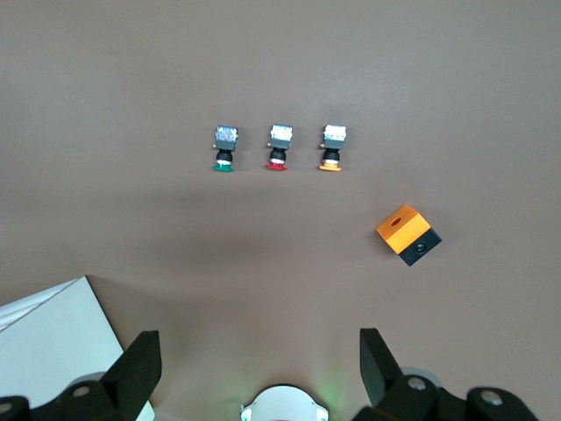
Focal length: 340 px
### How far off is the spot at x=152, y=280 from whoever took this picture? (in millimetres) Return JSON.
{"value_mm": 688}

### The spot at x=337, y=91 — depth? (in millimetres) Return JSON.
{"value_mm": 592}

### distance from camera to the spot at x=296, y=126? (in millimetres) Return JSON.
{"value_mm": 609}

